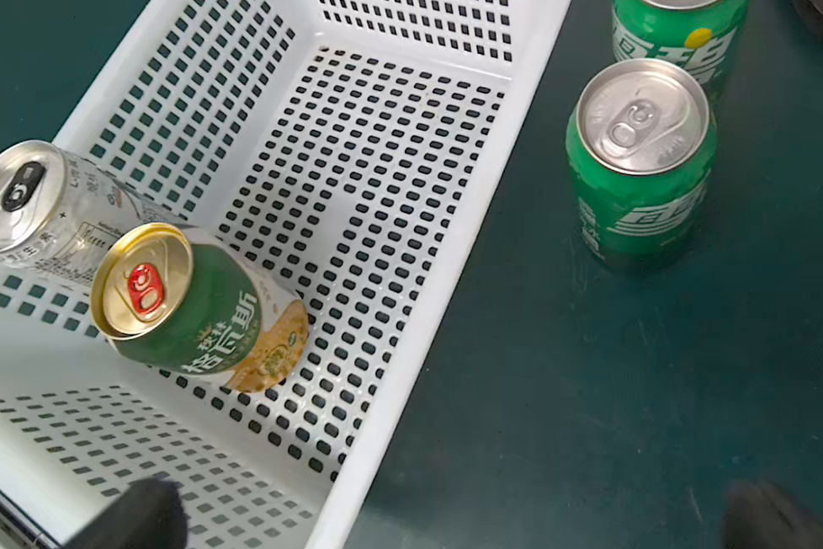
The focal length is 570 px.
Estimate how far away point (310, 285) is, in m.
0.381
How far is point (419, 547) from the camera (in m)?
0.304
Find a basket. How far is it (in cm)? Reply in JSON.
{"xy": [310, 97], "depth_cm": 44.9}
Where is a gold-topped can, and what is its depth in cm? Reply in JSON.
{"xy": [192, 311], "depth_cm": 26.7}
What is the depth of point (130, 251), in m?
0.283
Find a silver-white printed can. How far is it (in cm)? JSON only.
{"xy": [51, 210], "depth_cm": 26.1}
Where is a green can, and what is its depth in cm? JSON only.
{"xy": [640, 132], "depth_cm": 25.1}
